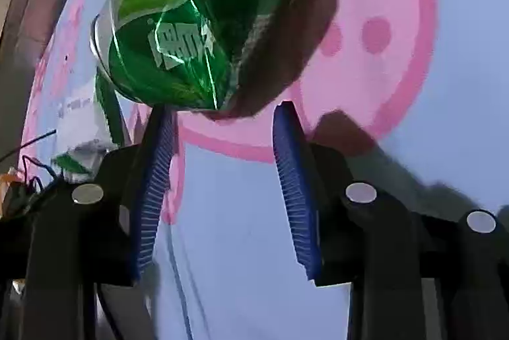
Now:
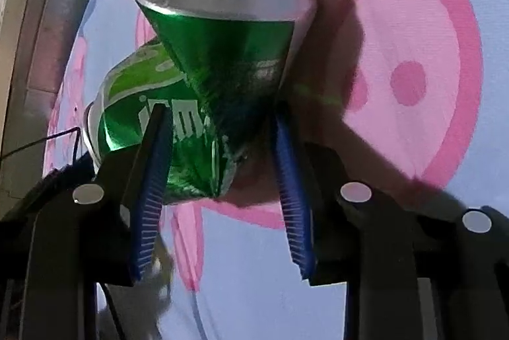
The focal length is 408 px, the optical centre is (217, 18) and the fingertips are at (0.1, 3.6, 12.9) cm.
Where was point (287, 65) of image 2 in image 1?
[279, 18]
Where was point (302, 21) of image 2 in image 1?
out of view
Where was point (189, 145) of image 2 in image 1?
[190, 67]
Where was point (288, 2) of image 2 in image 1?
out of view
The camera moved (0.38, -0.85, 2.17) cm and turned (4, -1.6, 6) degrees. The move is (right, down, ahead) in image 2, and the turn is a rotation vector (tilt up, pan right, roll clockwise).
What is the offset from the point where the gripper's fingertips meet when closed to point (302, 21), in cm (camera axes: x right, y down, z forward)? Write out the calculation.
In image 1: out of view, so can't triangulate
Depth by eye ≈ 11.5 cm
Right of the camera = (x - centre x) · depth / focal length = (302 - 217) · 11.5 / 408 = 2.4 cm
Down from the camera = (y - centre y) · depth / focal length = (21 - 18) · 11.5 / 408 = 0.1 cm
Offset = (right, down, depth) - fingertips = (2.4, 0.1, 11.5) - (0.1, 3.6, 12.9) = (2.3, -3.5, -1.4) cm
Would closing now pinch that exact spot? no
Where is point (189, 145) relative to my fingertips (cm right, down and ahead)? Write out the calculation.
In image 1: (190, 67)
Lens distortion: too large to triangulate
Depth by eye ≈ 12.1 cm
Right of the camera ≈ -0.9 cm
Down from the camera ≈ 3.9 cm
Offset = (right, down, depth) - fingertips = (-0.9, 3.9, 12.1) - (0.1, 3.6, 12.9) = (-1.0, 0.3, -0.8) cm
Would closing now pinch that exact spot? yes
